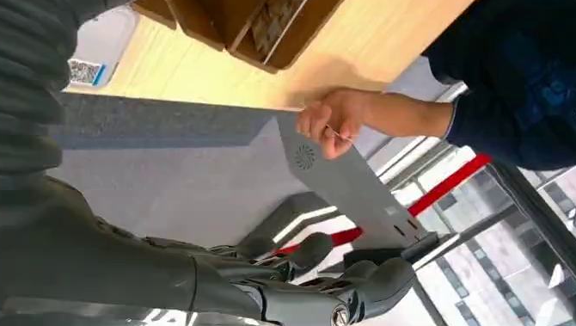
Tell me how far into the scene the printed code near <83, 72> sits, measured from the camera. ~0.28 meters
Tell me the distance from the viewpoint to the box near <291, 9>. ~0.16 meters
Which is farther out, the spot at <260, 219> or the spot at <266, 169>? The spot at <260, 219>
